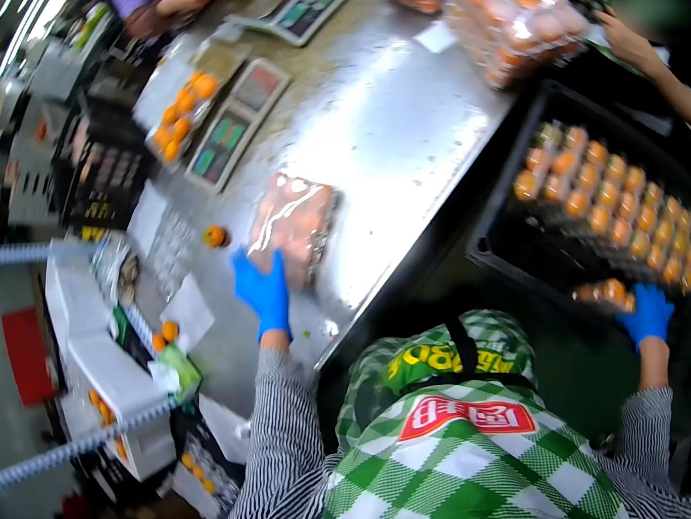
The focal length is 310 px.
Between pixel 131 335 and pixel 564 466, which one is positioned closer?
pixel 564 466

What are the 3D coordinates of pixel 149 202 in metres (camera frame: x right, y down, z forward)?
(-0.647, -0.182, 0.851)

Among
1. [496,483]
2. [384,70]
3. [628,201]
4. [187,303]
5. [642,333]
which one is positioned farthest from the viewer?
[187,303]

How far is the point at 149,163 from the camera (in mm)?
830

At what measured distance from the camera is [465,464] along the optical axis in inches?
5.56

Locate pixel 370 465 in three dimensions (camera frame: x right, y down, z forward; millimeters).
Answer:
(14, 163, 205)

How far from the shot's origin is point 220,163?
2.251ft

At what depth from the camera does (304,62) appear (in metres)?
0.637

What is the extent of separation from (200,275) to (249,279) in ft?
1.035

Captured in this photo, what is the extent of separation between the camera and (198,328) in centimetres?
76.0

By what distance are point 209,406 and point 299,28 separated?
103.7cm

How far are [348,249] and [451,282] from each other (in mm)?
1244

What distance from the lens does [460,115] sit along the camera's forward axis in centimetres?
51.7

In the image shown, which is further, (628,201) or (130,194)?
(130,194)

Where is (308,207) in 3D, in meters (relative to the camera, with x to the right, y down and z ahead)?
(-0.069, -0.097, 0.573)

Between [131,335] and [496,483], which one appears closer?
[496,483]

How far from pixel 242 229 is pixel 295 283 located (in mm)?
221

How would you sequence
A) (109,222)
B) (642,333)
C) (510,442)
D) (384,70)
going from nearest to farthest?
(510,442) < (642,333) < (384,70) < (109,222)

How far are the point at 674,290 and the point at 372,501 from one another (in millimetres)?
613

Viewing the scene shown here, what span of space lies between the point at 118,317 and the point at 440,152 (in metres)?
1.147

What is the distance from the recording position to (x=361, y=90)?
58.6 cm

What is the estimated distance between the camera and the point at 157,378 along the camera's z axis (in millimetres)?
713

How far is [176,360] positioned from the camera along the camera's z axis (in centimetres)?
75.1
